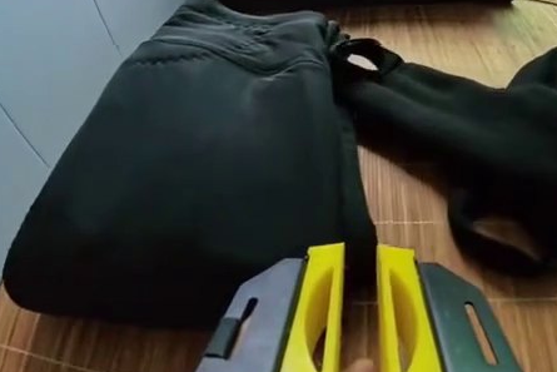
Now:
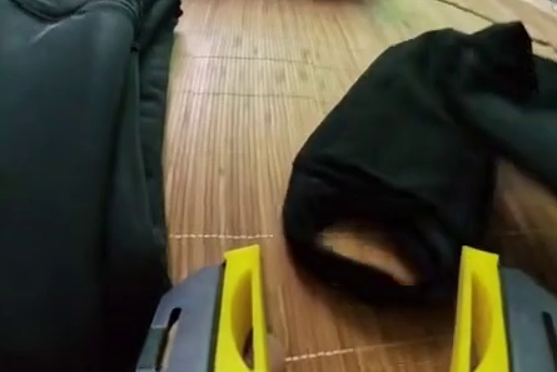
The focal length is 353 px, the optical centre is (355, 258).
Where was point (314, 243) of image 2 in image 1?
[469, 228]
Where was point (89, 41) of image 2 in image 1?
[304, 96]
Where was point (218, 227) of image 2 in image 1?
[402, 216]
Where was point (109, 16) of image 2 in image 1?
[312, 75]
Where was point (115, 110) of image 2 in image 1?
[334, 142]
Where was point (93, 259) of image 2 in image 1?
[336, 232]
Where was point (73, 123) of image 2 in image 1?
[310, 151]
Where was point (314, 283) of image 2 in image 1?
[469, 256]
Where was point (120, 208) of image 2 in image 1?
[349, 203]
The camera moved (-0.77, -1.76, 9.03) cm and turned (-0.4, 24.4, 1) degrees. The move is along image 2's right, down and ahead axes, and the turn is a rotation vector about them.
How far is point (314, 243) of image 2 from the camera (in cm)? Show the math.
Same point in image 1: (469, 228)
Lens distortion: small
With the camera's turn undone = (469, 228) rotated by (0.4, -24.4, -1) degrees = (314, 226)
Disparity in y = 226 - 243 = -17 px
Pixels from centre = 226 - 258 = -32 px
Depth = (focal length · move down - pixels from centre · move ahead) / disparity = (353 · (-1.76) - (-32) · 9.03) / (-17) = (-621.28 - (-288.96)) / (-17) = -332.32 / (-17) = 19.5 cm
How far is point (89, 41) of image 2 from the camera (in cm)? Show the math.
Same point in image 1: (304, 96)
Lens distortion: too large to triangulate
Estimated depth ≈ 13.8 cm
